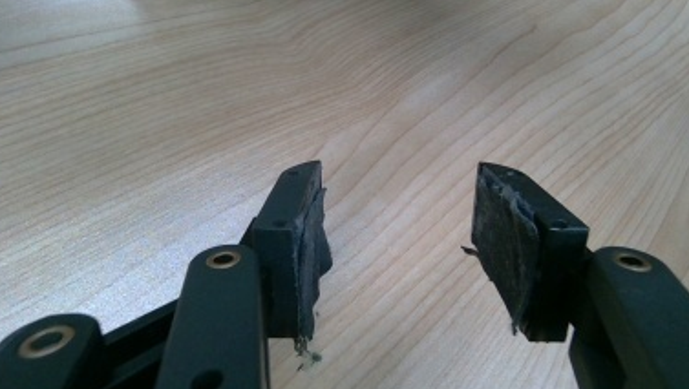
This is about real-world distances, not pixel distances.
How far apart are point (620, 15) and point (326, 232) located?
0.835 feet

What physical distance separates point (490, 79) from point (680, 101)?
0.136 metres

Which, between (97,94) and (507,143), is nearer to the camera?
(97,94)

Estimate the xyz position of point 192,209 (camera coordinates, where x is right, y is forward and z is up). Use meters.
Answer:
(-0.049, 0.131, -0.005)

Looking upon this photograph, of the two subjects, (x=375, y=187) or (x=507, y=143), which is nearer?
(x=375, y=187)

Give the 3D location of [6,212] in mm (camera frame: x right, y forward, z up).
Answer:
(-97, 117, -5)

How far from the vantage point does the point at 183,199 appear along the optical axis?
0.131 m

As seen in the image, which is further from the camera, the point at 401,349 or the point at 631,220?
the point at 631,220

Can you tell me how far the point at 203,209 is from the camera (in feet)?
0.432

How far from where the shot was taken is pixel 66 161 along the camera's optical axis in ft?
0.415

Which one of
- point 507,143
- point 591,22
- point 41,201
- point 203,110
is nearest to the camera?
point 41,201

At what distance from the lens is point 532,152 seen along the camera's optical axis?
0.180 meters

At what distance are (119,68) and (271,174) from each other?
0.066m

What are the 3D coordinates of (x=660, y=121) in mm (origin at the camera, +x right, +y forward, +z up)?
(179, 215, 41)

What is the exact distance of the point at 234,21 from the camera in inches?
6.52

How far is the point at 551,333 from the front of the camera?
0.264 ft

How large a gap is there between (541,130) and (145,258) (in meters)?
0.176

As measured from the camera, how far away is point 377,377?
4.89 inches

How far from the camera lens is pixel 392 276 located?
0.138 m

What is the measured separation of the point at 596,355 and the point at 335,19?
16.5cm

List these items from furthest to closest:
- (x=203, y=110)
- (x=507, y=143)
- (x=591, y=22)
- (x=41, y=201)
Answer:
(x=591, y=22)
(x=507, y=143)
(x=203, y=110)
(x=41, y=201)

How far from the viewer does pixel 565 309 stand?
7.8 centimetres

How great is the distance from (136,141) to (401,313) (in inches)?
4.17
